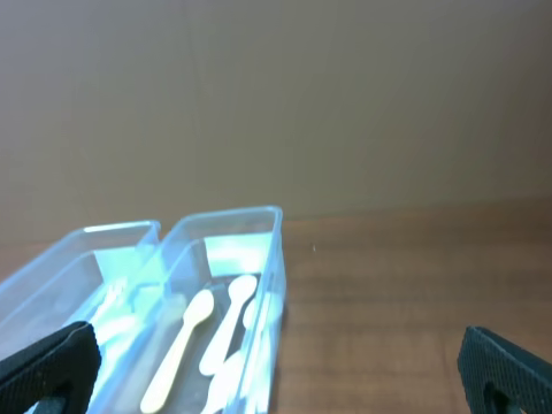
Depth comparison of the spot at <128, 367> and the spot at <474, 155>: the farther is the spot at <474, 155>.
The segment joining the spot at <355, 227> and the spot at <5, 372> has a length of 54.9cm.
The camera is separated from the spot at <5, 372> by 6.7cm.
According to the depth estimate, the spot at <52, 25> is 57.1cm from the camera.
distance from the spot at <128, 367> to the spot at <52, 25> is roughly 52.0cm
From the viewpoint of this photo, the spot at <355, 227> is 58.7cm away.
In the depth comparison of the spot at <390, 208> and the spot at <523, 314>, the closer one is the spot at <523, 314>.
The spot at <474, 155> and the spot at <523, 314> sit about 28.6cm from each other.
